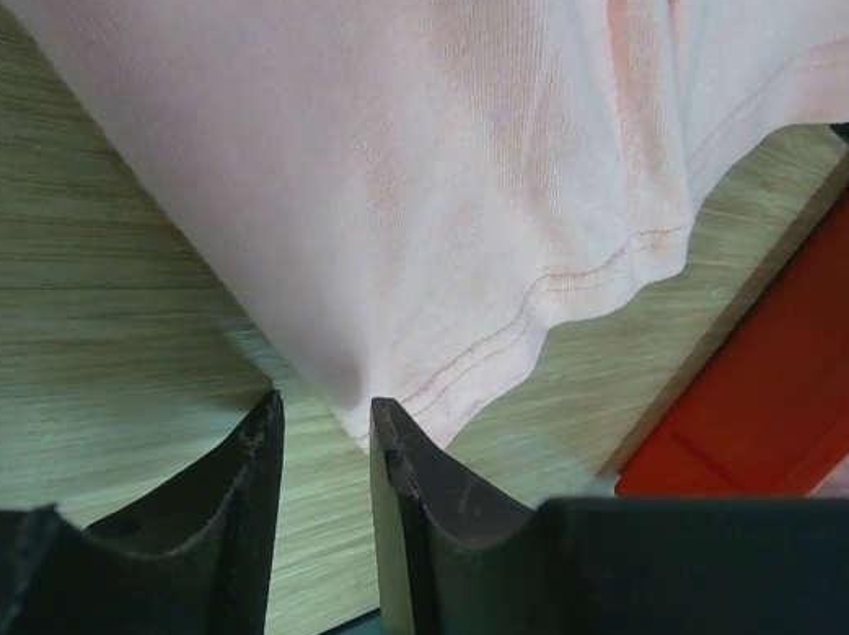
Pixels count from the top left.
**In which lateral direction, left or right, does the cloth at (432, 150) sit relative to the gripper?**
right

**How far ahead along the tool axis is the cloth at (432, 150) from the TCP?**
2.8 cm

